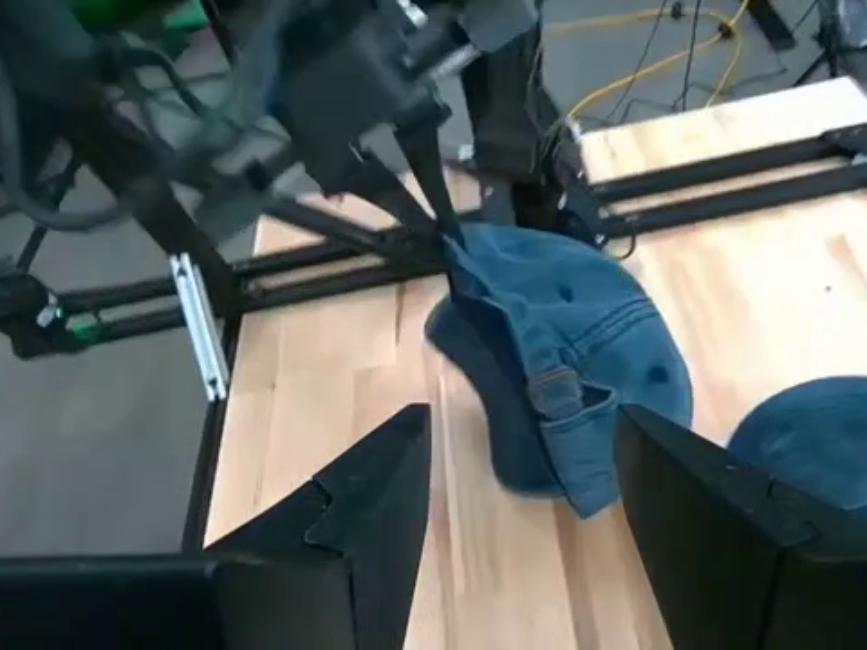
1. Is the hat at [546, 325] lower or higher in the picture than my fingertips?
Higher.
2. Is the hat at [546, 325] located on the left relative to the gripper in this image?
No.
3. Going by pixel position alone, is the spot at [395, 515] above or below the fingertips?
Below.
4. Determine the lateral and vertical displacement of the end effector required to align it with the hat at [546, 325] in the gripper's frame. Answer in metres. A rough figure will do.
0.03 right and 0.05 down
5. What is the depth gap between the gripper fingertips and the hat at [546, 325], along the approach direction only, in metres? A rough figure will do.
0.19
